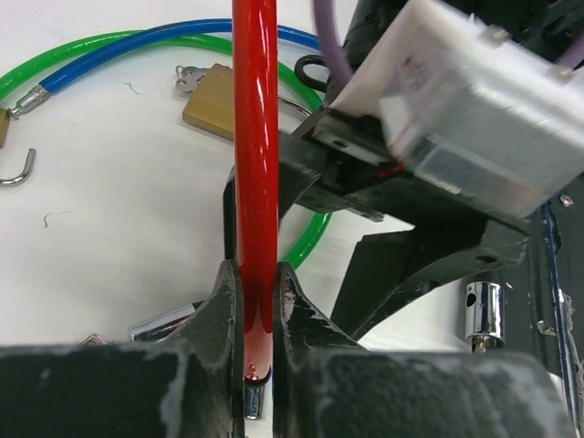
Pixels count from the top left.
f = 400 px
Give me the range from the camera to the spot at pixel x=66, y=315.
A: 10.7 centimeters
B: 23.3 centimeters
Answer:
B
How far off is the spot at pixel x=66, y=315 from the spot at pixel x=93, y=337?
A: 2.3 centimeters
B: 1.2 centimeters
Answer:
A
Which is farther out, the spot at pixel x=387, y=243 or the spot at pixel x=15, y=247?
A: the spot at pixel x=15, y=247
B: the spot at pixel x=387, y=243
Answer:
A
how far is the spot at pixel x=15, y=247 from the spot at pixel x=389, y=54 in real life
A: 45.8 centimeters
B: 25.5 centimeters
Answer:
B
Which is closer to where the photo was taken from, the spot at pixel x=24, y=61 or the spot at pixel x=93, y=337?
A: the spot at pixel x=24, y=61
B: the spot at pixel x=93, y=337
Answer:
B
